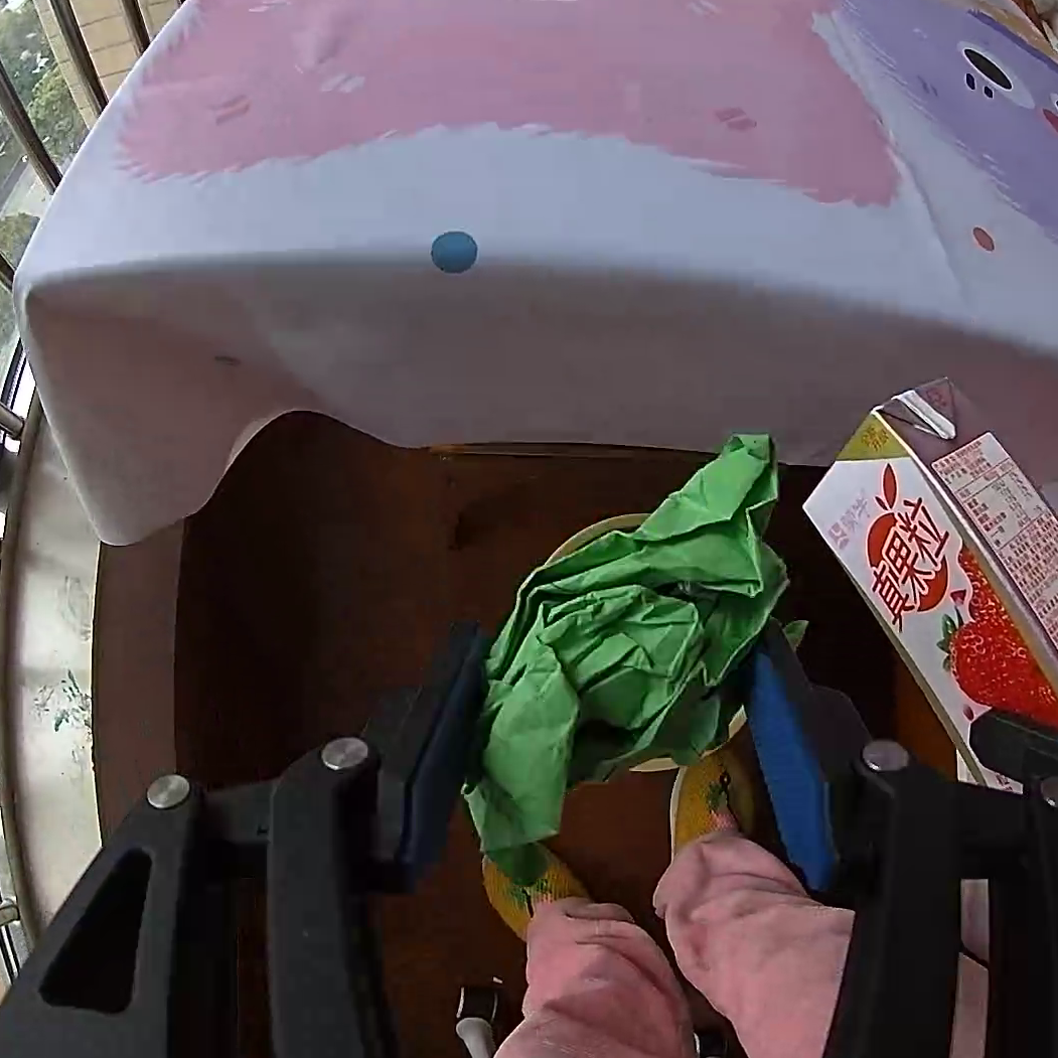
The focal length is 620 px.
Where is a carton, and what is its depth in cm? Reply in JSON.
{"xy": [993, 594], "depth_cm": 12.7}
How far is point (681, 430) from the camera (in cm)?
27.1
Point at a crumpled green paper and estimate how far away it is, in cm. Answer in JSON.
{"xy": [638, 635], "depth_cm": 10.1}
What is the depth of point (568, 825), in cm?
71.1
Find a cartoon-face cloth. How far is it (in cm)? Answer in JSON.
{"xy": [571, 123], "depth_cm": 18.2}
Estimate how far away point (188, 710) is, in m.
0.605
